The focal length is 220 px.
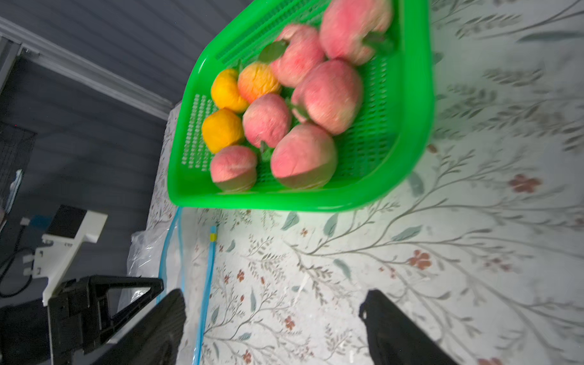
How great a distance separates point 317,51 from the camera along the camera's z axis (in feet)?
0.867

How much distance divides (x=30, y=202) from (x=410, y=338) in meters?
0.783

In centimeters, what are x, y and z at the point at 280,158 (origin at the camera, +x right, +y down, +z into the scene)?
(-1.4, -2.5, 23.3)

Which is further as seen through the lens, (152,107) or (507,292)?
(152,107)

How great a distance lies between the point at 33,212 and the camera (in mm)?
479

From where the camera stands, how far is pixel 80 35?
1.574 feet

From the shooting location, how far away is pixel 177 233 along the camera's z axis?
1.609 ft

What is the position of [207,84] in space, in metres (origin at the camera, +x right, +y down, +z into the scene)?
(-0.162, -0.174, 0.396)

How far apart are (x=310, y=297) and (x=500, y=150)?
0.220m

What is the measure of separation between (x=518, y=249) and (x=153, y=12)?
0.645m

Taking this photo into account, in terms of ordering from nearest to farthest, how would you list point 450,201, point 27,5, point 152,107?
1. point 450,201
2. point 27,5
3. point 152,107

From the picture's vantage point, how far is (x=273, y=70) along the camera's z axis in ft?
0.989

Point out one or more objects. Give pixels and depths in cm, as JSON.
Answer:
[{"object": "yellow slider", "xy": [213, 237], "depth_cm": 39.0}]

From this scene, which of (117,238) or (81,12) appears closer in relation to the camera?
(81,12)

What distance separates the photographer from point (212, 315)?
35.6cm

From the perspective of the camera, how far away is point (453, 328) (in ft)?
0.587

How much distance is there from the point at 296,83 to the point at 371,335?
0.268 meters

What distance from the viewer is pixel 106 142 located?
60.8cm
